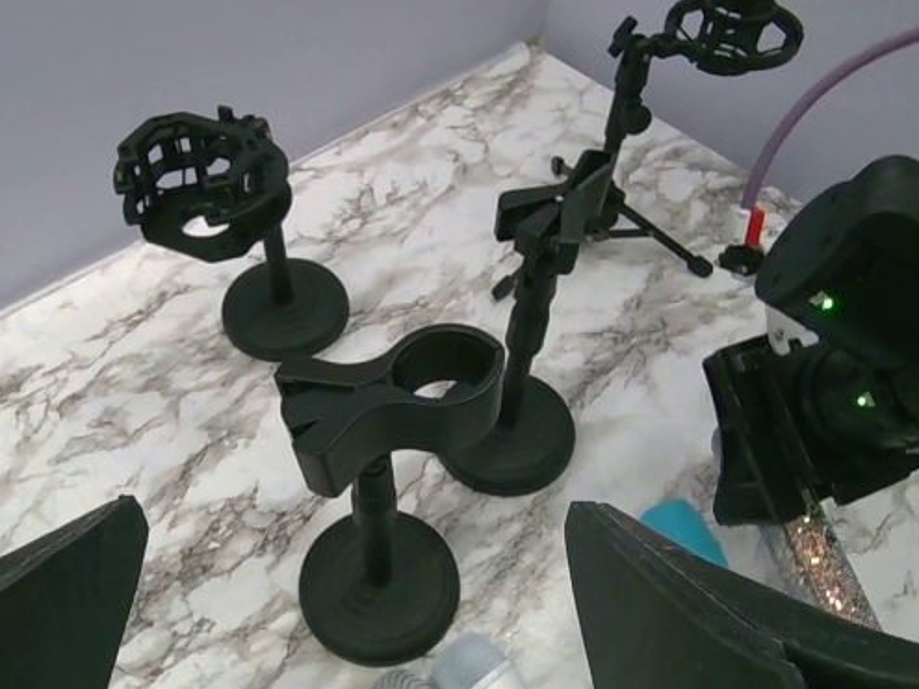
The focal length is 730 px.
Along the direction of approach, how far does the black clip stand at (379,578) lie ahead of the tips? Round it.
Approximately 0.15 m.

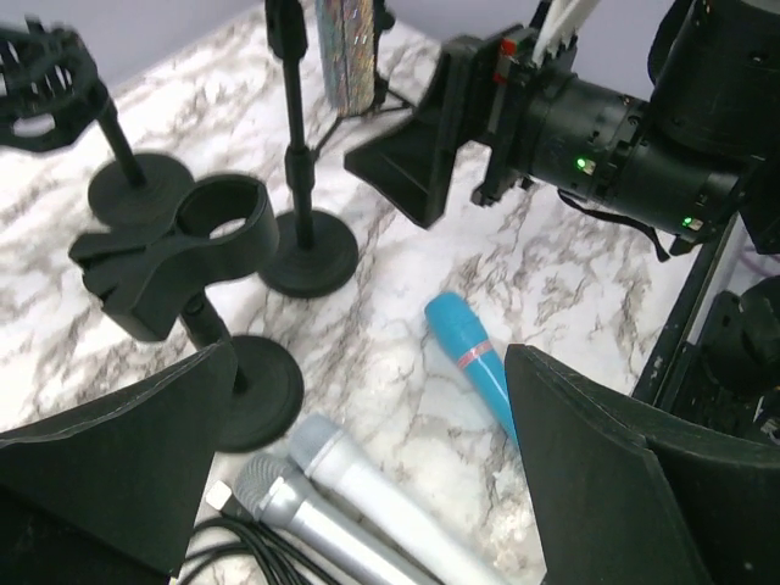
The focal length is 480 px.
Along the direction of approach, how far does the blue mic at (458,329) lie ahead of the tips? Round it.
Approximately 0.18 m.

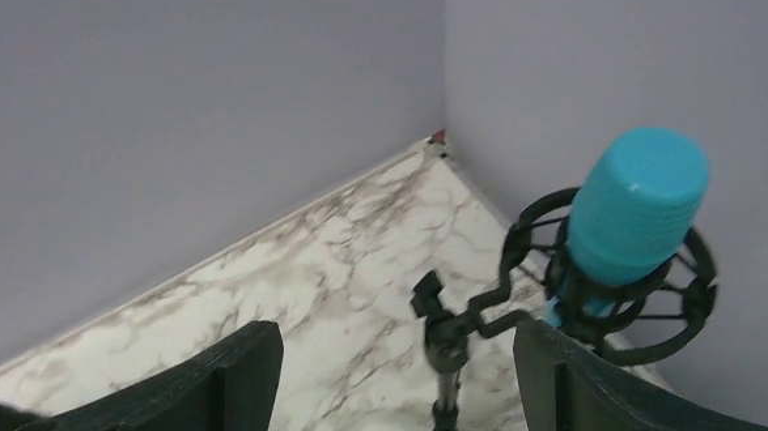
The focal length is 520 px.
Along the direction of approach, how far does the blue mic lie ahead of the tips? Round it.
Approximately 0.05 m.

